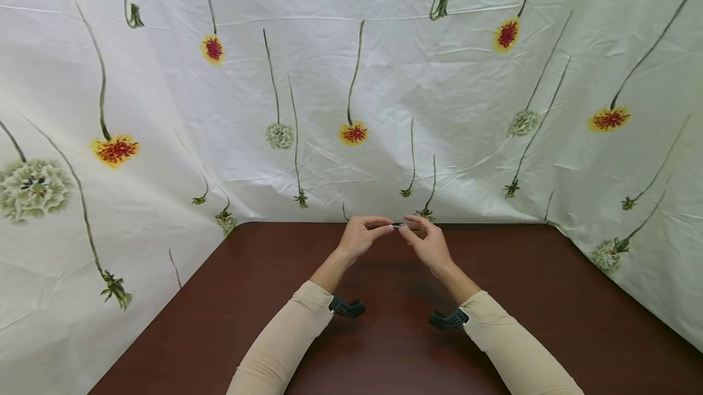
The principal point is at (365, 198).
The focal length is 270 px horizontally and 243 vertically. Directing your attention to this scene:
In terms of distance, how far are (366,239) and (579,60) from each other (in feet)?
2.094

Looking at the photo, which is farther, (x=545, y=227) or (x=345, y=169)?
(x=545, y=227)

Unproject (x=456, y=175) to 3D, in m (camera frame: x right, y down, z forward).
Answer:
(0.250, -0.070, 0.729)

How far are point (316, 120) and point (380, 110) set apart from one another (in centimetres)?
15.3

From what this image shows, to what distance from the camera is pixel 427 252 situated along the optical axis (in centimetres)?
51.4

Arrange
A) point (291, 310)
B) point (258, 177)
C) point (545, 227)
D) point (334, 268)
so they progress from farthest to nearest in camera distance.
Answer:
point (545, 227), point (258, 177), point (334, 268), point (291, 310)

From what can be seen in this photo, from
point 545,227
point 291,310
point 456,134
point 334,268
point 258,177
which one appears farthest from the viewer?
point 545,227

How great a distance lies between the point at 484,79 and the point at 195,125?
0.693 m

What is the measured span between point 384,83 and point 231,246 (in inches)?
26.00

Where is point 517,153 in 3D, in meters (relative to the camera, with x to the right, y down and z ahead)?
(0.413, -0.134, 0.720)

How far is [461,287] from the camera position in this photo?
0.473 meters

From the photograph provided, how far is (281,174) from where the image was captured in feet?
2.482

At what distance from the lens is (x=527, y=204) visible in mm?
797

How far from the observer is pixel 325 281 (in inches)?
18.66

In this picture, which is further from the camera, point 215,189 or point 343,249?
point 215,189

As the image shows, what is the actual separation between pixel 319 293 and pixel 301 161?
1.328 ft

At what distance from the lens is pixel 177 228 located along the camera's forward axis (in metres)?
0.557

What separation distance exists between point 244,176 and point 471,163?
633mm

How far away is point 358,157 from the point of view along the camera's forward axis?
2.212 ft

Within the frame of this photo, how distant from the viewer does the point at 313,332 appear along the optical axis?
43.1 cm

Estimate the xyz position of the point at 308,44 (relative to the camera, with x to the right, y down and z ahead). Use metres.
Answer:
(-0.115, -0.346, 0.539)

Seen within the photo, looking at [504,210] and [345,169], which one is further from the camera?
[504,210]

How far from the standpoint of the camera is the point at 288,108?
2.087 ft
